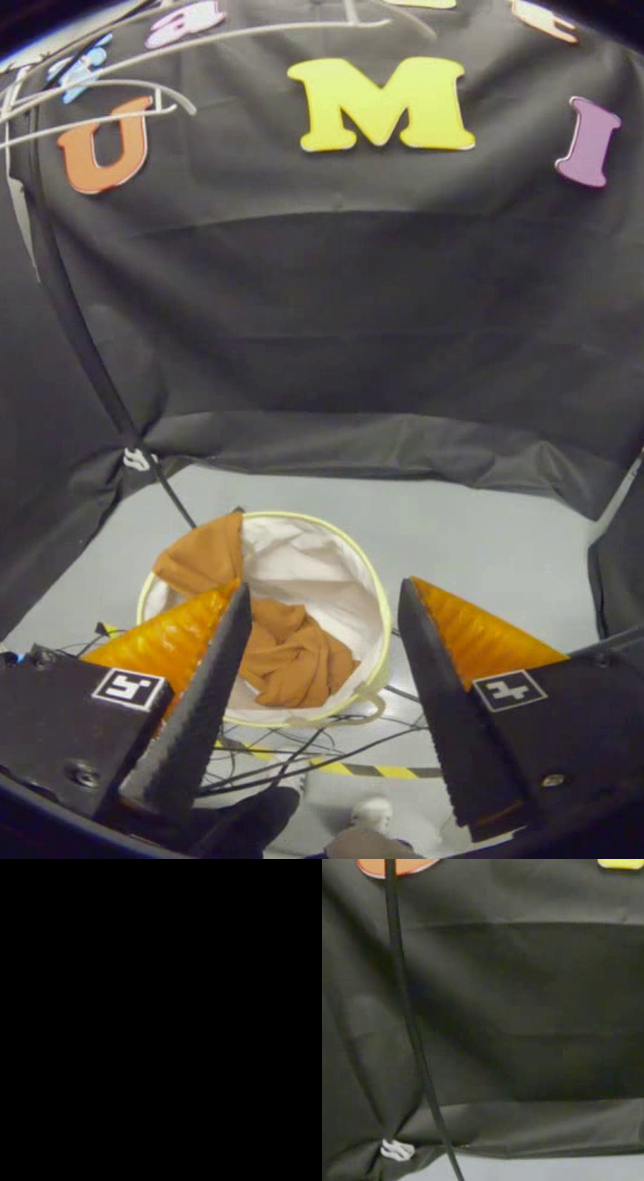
Input: How far back from the lens is pixel column 474, row 1168? Use cm. Number only.
Output: 106.1
Input: Is the gap between the camera and pixel column 597, row 1035 smaller than 40 centimeters? Yes or no?
Output: No.
Input: Say the depth of pixel column 638, row 1041. Use cm. Number only.
Output: 88.4
Input: Calculate the distance from pixel column 474, row 1168 to pixel column 396, row 1103. Use cm. Number only.
Output: 37.0
Input: I need the actual distance from pixel column 597, row 1035 to pixel column 405, row 863, not the on-screen one. Use cm. Number only.
Output: 72.2
